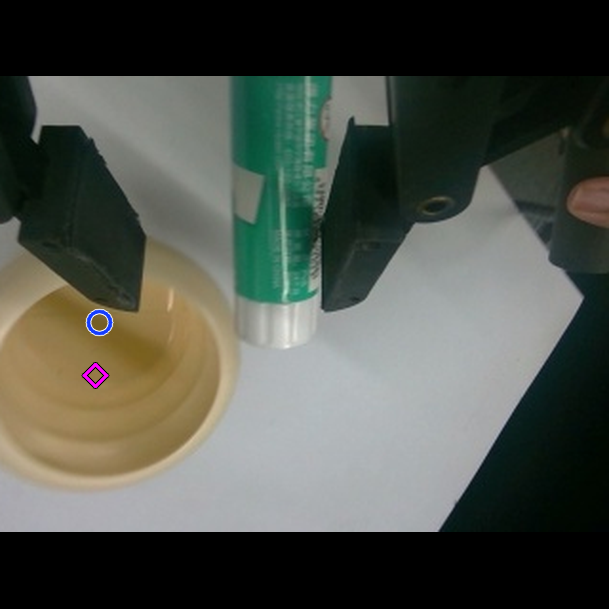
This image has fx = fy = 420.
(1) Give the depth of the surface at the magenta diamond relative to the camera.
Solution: approximately 9.0 inches
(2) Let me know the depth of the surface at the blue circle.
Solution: approximately 8.9 inches
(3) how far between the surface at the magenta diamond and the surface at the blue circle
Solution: approximately 1.2 inches
